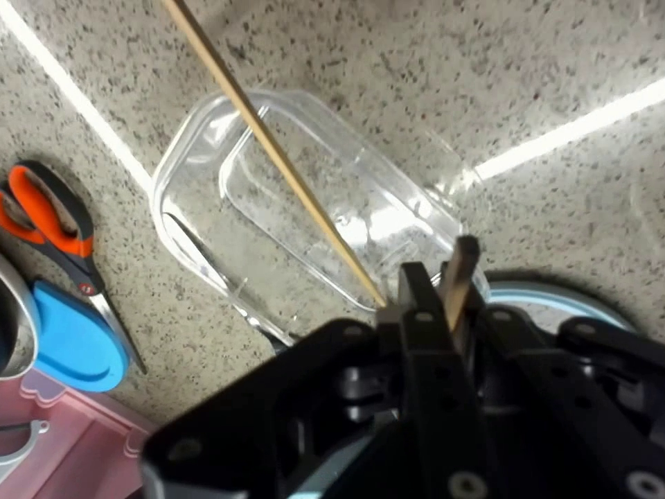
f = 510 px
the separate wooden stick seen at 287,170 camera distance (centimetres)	27
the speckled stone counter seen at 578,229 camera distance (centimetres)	30
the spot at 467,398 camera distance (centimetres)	9
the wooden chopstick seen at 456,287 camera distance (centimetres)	15
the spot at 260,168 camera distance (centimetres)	33
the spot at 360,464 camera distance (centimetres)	9
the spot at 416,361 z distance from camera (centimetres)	10
